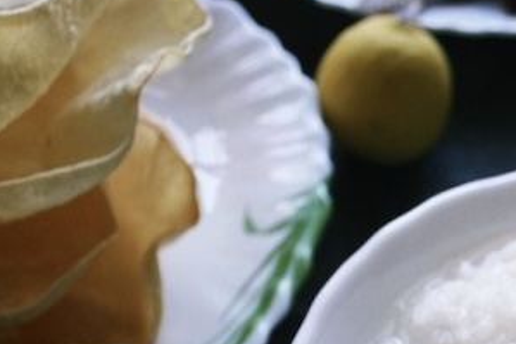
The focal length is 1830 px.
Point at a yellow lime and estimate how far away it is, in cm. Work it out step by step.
Pixel: (385, 89)
Opposite edges: (371, 16), (399, 161)
Apparent span = √((399 − 371)² + (161 − 16)²) = 148 px
True span ≈ 4.5 cm
Depth = focal length × true span / apparent span = 1830 × 4.5 / 148 = 55.6 cm
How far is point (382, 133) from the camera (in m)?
0.55
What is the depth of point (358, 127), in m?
0.55
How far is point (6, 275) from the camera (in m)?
0.45
